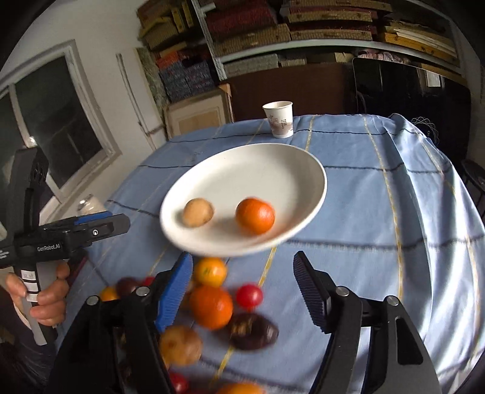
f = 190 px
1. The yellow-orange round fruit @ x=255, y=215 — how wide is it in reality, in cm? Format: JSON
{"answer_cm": 4.6}
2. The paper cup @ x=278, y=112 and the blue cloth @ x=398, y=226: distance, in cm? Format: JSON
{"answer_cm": 34.4}
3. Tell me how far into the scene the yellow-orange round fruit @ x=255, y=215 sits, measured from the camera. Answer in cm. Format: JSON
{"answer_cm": 20.3}
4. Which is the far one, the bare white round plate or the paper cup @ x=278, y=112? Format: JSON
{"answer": "paper cup"}
